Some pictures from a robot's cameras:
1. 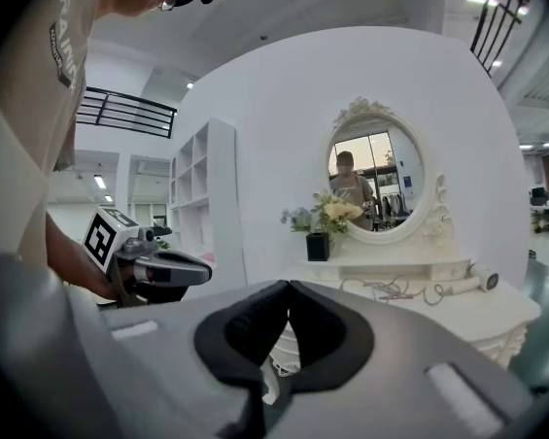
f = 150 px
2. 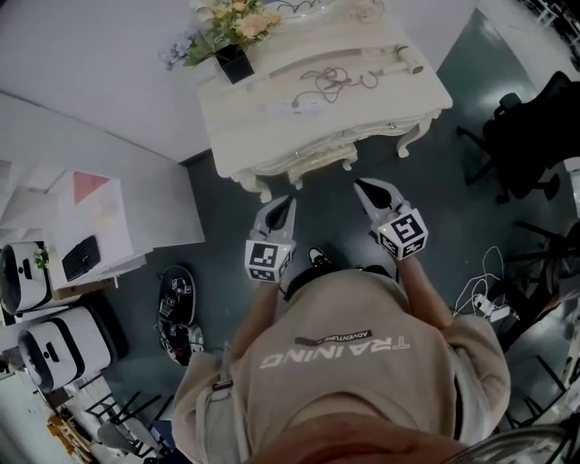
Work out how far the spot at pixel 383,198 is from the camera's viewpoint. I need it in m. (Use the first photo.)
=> 0.58m
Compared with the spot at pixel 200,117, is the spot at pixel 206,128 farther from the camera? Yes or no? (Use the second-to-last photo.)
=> no
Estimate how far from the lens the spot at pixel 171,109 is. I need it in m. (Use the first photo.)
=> 2.55m
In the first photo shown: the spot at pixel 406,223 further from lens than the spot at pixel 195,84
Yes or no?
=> no
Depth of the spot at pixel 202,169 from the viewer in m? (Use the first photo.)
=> 1.21m
